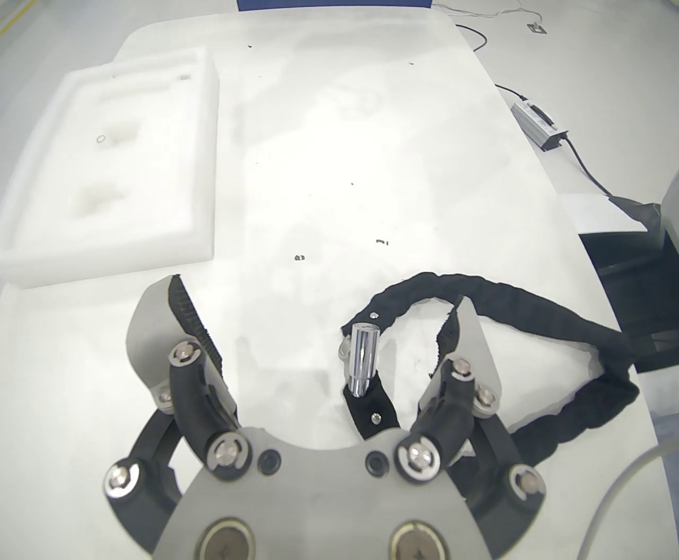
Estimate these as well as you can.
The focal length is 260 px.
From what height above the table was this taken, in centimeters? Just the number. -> 21.0
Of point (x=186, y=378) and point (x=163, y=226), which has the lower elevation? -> point (x=163, y=226)
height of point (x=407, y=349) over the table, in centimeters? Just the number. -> 0.0
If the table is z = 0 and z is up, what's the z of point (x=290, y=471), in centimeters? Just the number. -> 14.2
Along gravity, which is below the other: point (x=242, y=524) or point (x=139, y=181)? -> point (x=139, y=181)
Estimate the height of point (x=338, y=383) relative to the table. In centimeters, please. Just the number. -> 0.0
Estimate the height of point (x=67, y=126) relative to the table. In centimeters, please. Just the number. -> 3.5
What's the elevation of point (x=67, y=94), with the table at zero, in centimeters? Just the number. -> 4.0
